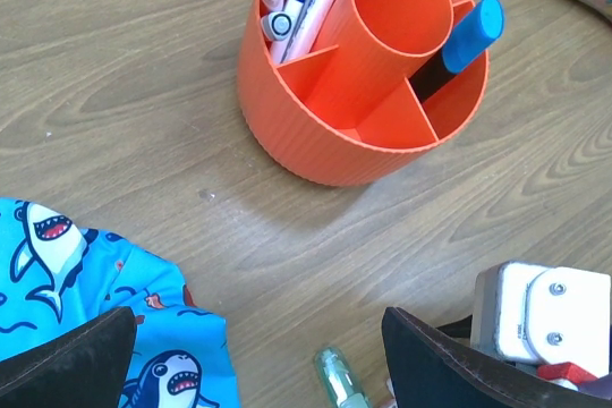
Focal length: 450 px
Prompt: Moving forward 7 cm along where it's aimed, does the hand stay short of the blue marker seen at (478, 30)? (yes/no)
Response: yes

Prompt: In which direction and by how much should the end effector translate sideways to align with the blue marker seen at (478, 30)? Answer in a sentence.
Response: With respect to the gripper tips, the lateral displacement of the blue marker seen at (478, 30) is 0.113 m right.

